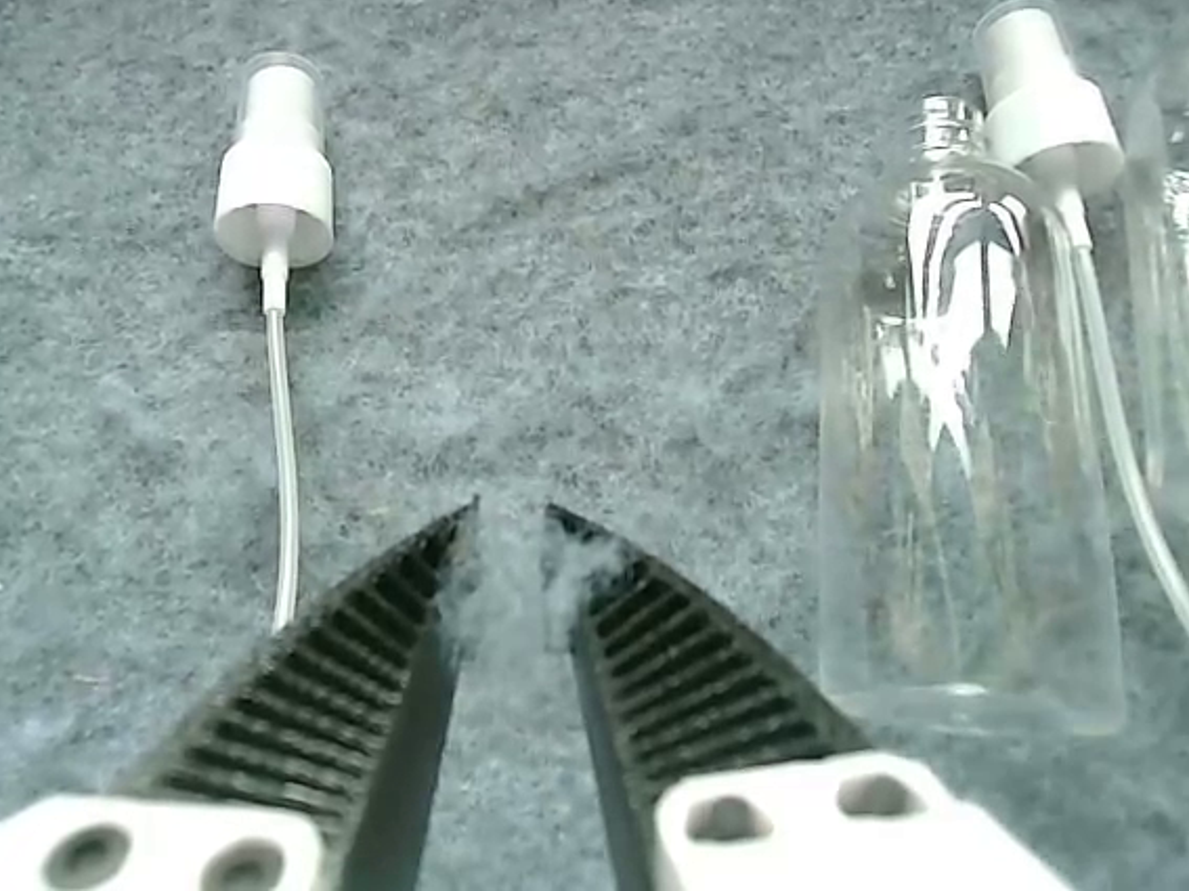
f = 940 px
(1) Suppose the image were accidentally flipped left-to-right. On which side of centre would the bottle seen at (967, 567) then be, left or right?
Solution: left
(2) If a horizontal line swept down the image from its top edge, which would it touch first, the bottle seen at (967, 567) or the white cap seen at (1047, 105)?
Solution: the white cap
